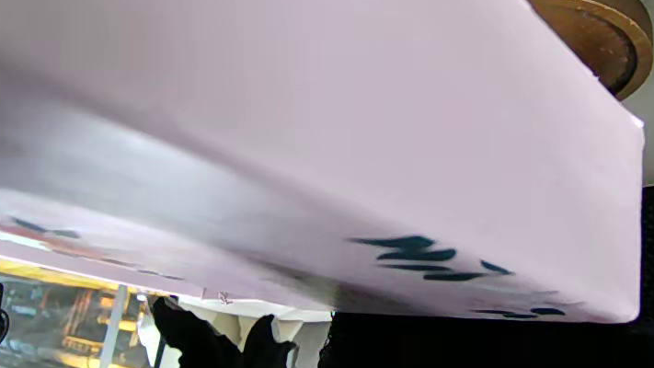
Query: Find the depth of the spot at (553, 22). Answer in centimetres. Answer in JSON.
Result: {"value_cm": 21.2}
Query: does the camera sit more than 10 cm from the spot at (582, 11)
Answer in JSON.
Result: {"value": true}
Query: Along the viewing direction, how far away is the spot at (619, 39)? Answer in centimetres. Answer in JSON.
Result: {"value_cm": 21.2}
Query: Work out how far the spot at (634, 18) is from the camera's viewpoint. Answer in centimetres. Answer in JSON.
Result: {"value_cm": 19.4}
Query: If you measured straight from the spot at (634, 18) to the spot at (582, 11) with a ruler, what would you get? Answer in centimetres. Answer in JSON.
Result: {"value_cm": 2.2}
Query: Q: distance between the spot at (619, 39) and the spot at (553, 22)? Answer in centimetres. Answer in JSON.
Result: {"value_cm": 3.2}
